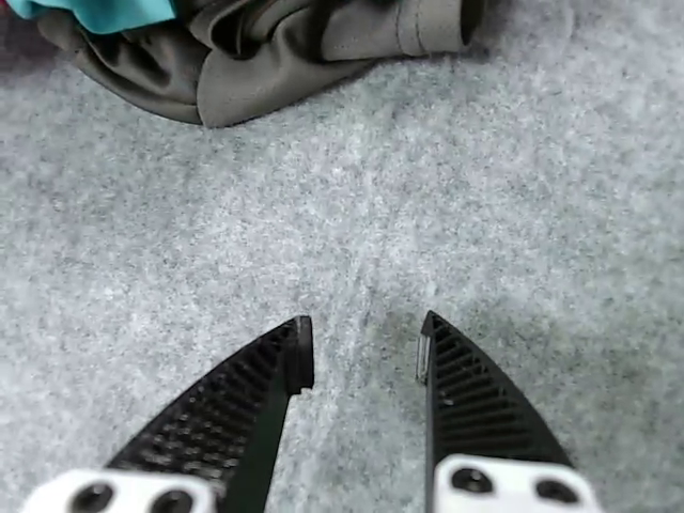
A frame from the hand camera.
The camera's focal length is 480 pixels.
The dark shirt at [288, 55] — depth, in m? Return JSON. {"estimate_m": 0.144}
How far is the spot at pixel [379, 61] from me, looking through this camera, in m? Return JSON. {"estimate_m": 0.157}
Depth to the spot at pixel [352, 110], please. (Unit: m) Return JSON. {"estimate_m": 0.157}
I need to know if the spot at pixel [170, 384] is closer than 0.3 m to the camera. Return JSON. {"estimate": true}
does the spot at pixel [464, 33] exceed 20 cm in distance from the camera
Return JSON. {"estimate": false}
